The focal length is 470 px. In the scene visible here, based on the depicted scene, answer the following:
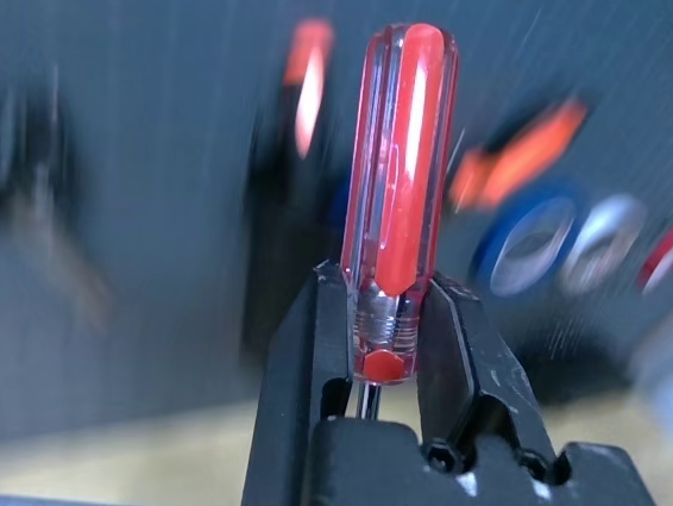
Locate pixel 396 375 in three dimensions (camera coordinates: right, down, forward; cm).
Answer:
(1.4, 3.0, 11.3)

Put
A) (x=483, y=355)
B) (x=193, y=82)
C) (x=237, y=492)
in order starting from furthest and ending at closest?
(x=237, y=492), (x=193, y=82), (x=483, y=355)

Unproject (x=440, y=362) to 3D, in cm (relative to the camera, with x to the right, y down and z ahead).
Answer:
(2.1, 2.2, 9.4)

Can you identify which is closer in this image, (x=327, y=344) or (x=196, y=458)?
(x=327, y=344)

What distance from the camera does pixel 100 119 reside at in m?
0.232

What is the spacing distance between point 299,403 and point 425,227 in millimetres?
53

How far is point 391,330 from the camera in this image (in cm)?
11.2

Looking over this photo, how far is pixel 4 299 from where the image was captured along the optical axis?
27.0cm

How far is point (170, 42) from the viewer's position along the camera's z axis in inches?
8.79

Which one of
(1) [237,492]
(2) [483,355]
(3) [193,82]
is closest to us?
(2) [483,355]

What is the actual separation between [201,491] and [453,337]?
377mm

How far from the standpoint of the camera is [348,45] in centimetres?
25.8

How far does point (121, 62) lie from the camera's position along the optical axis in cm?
22.0

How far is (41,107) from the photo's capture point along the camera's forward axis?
21.8 centimetres

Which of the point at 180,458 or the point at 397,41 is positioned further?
the point at 180,458

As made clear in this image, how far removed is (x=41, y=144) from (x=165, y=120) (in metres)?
0.058

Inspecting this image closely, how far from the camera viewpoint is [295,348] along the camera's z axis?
0.088 meters

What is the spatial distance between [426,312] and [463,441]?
1.42 inches

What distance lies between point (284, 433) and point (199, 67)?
0.692 ft

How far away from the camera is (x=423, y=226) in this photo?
11.0 centimetres

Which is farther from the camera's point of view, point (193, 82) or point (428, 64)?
point (193, 82)

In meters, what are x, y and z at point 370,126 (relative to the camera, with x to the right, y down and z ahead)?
(0.008, -0.030, 0.111)

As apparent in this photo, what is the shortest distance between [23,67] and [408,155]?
19.0cm
